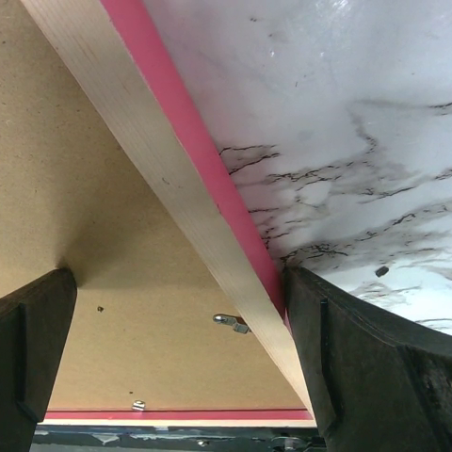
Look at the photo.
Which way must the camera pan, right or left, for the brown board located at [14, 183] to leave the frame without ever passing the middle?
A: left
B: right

B

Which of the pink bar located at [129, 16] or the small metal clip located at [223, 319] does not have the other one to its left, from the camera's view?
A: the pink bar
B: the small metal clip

A

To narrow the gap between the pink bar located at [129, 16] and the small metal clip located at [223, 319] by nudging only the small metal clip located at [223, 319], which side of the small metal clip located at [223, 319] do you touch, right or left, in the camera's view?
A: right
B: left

A

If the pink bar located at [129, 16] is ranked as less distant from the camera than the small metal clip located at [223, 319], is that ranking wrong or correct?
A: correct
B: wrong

A

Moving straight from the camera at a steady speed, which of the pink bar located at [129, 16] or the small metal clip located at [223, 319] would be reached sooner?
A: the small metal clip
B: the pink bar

B

